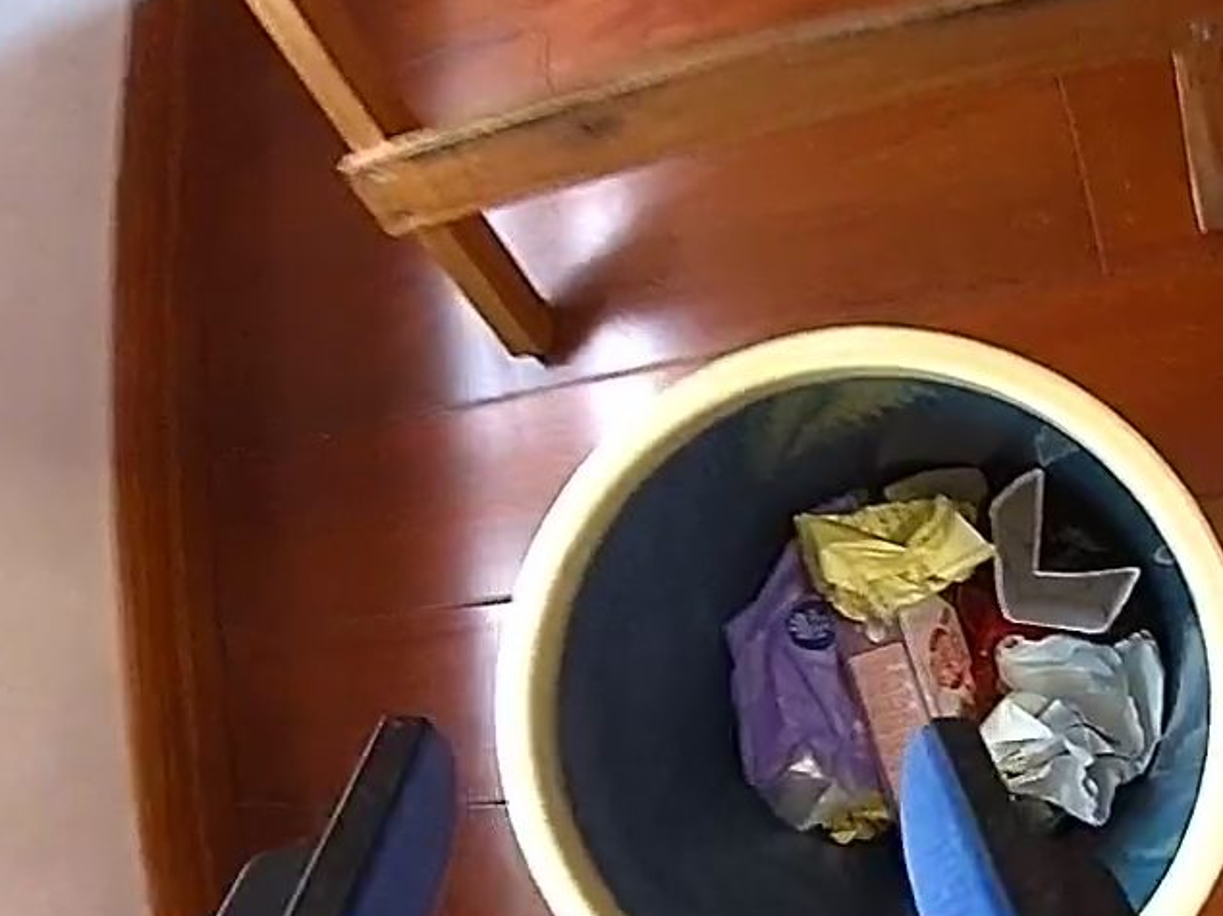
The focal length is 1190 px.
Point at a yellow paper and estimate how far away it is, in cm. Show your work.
Pixel: (880, 558)
Edge pixels: (809, 574), (992, 548)
Size in pixels = sqrt((992 - 809)^2 + (574 - 548)^2) = 185 px
Real size ≈ 8.0 cm
Depth = focal length * real size / size in pixels = 1190 * 8.0 / 185 = 51.5 cm
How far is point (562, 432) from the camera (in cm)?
70.1
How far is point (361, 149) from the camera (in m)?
0.57
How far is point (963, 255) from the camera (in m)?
0.62
